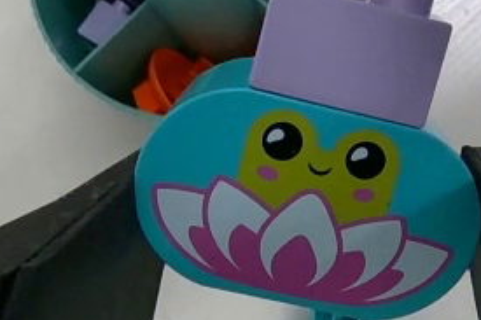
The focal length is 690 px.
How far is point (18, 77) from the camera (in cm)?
37.6
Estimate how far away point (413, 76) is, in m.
0.12
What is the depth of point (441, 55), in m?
0.12
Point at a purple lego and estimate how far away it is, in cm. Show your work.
Position in the image: (338, 49)
Edge pixels: (266, 18), (441, 62)
Span in the image = sqrt((441 - 266)**2 + (62 - 18)**2) = 180 px
Actual span ~ 3.0 cm
Depth = focal length * actual span / span in the image = 690 * 3.0 / 180 = 11.5 cm
